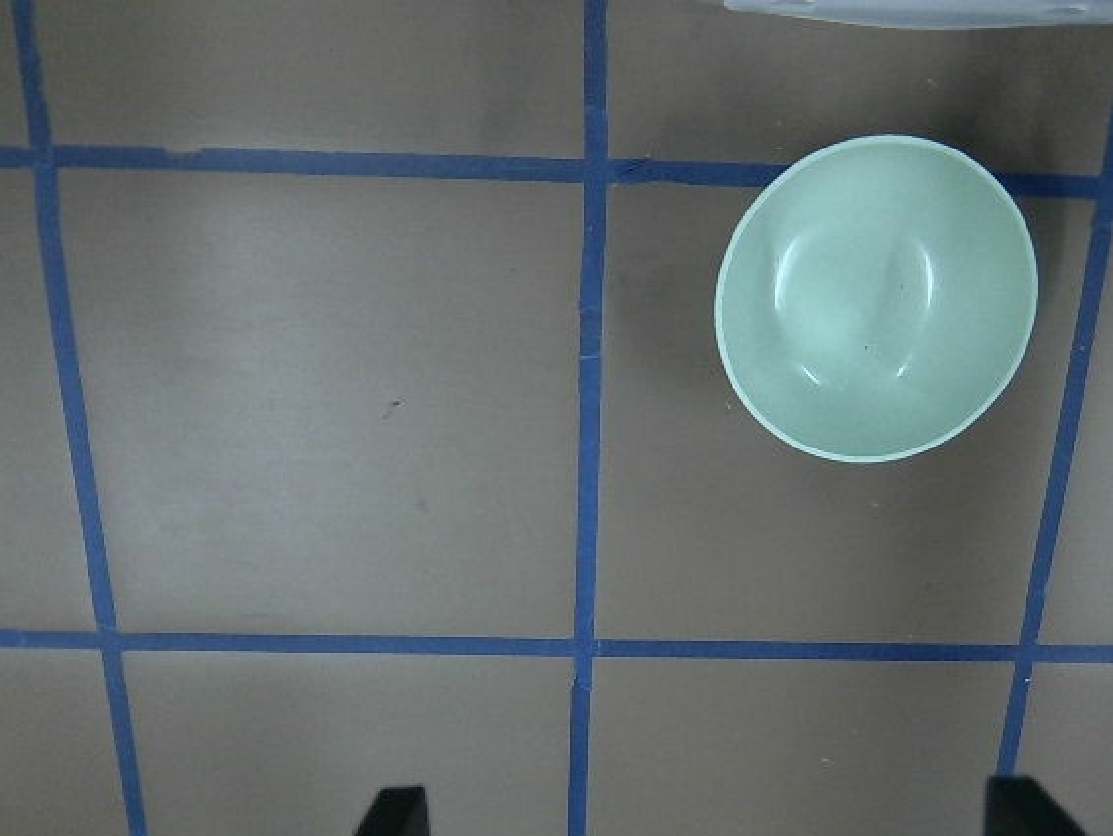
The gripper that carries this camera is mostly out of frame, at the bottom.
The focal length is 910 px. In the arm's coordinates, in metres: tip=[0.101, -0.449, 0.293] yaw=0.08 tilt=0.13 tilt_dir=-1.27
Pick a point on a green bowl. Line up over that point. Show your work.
Green bowl: at (876, 284)
Where the gripper would land: (640, 447)
Offset right in the image ≈ 0.113 m
Offset up in the image ≈ 0.077 m
Image right, in the arm's axes = (cos(yaw), sin(yaw)) = (cos(0.08), sin(0.08)) = (0.997, 0.080)
Image up, in the arm's axes = (-sin(yaw), cos(yaw)) = (-0.080, 0.997)
Move = offset right · image right + offset up · image up = 0.113 · (0.997, 0.080) + 0.077 · (-0.080, 0.997) = (0.107, 0.086) m
Goal = tip + move = (0.101, -0.449) + (0.107, 0.086) = (0.208, -0.363) m
Length of the move = √(0.107² + 0.086²) = 0.137 m
Lined up to begin with (within 0.02 m)? 0.137 ≥ 0.02, so no
